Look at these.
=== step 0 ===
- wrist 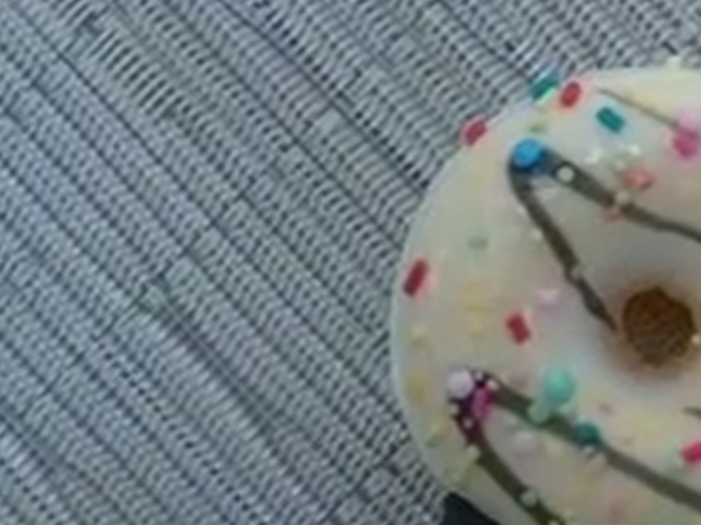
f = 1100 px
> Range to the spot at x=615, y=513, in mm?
Estimated at 90 mm.
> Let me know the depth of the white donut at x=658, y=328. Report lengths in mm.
About 96 mm from the camera.
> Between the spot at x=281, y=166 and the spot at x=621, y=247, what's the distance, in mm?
I get 41 mm.
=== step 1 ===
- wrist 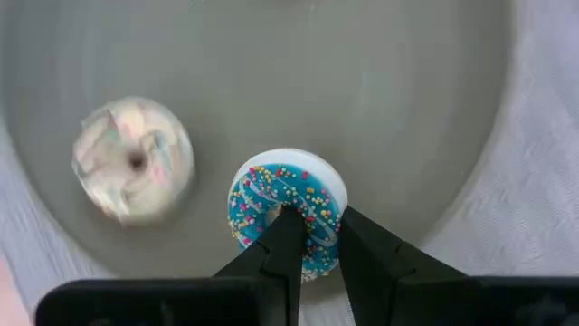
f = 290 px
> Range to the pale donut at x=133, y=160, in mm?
The pale donut at x=133, y=160 sits about 124 mm away.
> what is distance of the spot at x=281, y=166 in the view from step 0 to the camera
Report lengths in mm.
It's 120 mm away.
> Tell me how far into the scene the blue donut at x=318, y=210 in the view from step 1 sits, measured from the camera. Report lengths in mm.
Depth: 91 mm.
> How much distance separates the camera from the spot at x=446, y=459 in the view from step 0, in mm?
96 mm, roughly.
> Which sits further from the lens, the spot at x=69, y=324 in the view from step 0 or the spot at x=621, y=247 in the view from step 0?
The spot at x=69, y=324 in the view from step 0 is the more distant one.
